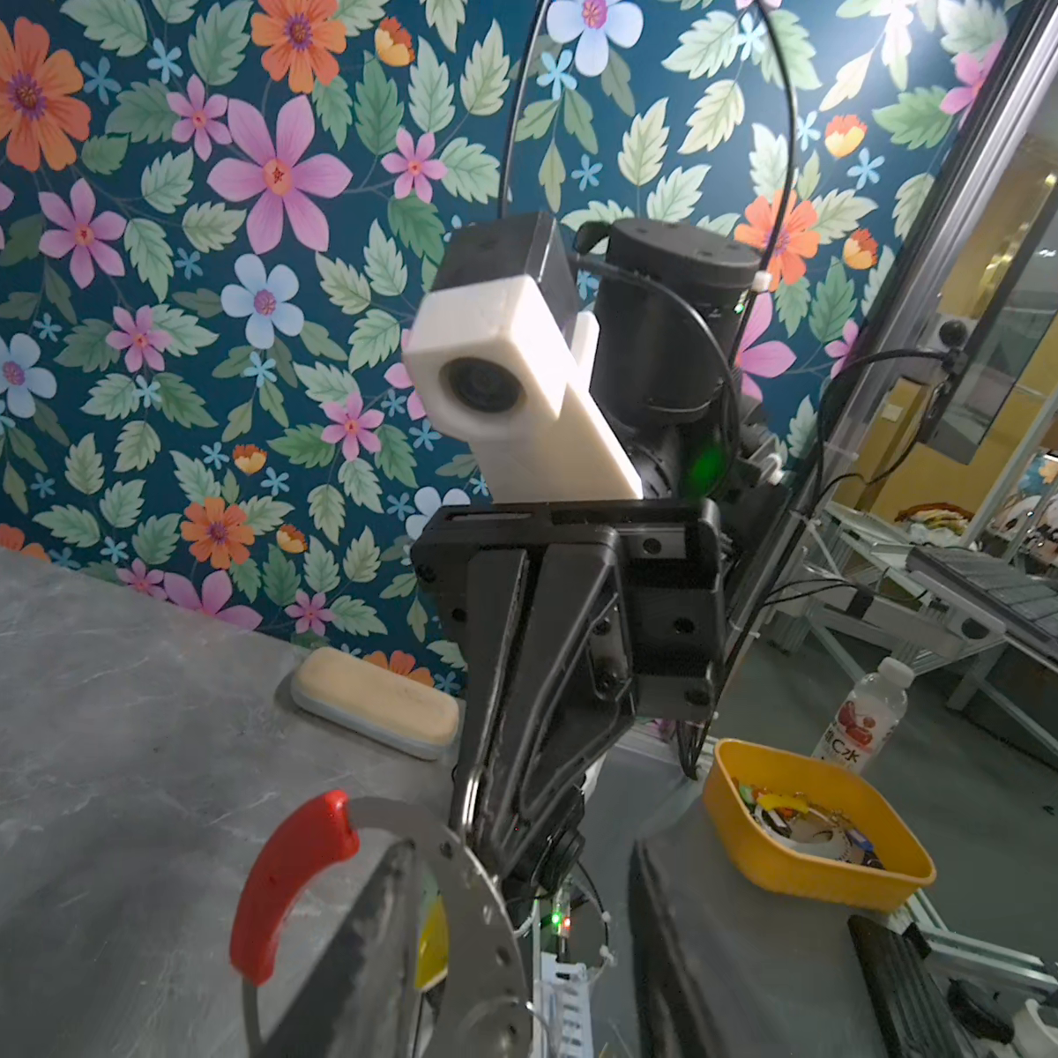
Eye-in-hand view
Width-wise, the yellow tray comes in at ten inches.
The yellow tray located at [780, 867] and the bottle located at [862, 723] sit about eleven inches from each other.
Between the yellow tray and the bottle, the one lying at greater depth is the bottle.
